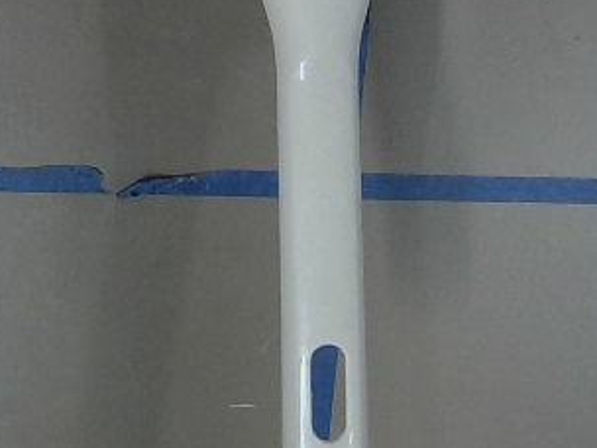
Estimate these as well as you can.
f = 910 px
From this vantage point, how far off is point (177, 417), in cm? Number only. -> 34.8
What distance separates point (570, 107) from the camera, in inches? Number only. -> 12.8
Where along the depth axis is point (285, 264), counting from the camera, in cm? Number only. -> 25.9
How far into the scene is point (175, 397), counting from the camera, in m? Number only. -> 0.345
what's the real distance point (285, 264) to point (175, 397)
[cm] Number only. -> 11.0
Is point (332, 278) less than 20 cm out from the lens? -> No
